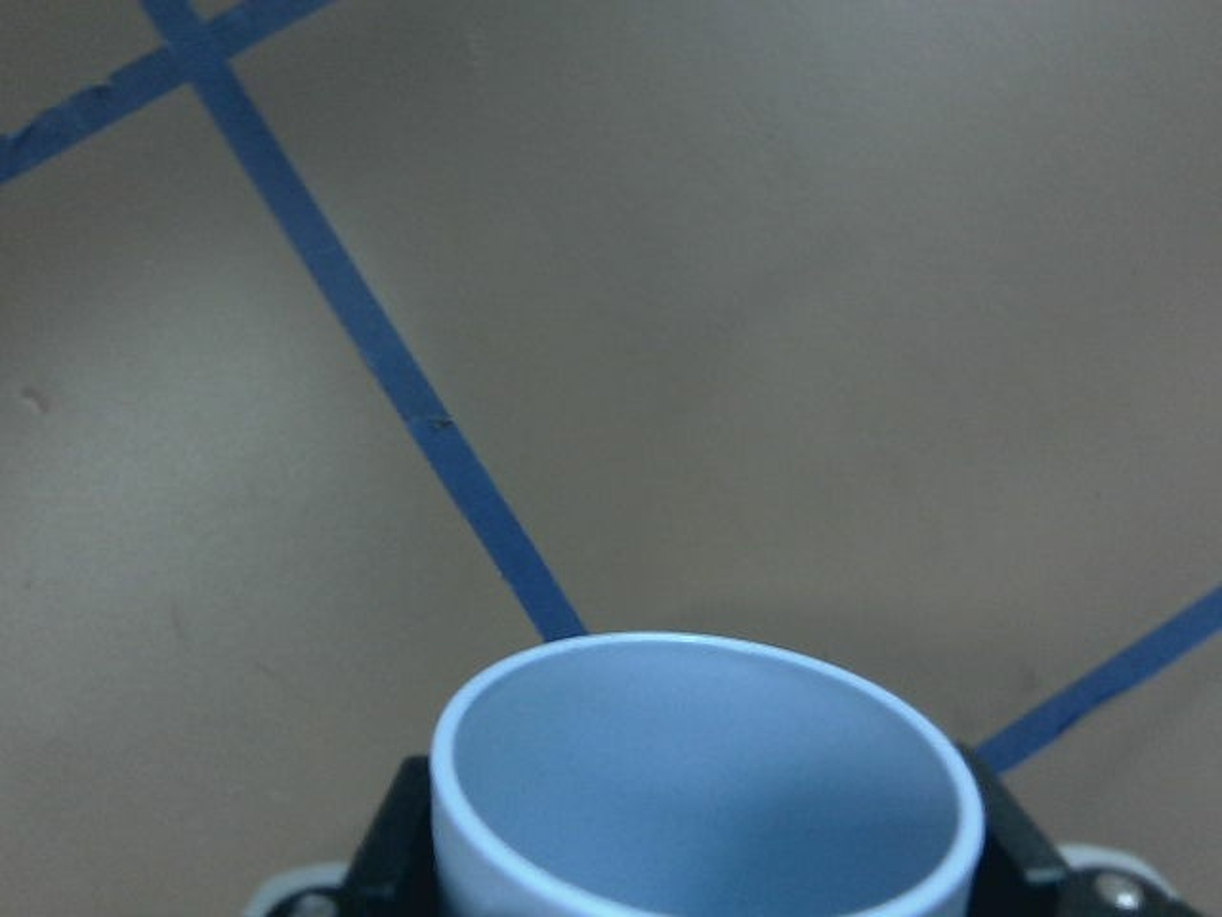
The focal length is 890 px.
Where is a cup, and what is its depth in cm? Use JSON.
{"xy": [625, 774], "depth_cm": 16.2}
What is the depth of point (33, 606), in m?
0.20
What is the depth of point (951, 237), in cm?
22.0
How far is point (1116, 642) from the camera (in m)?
0.22
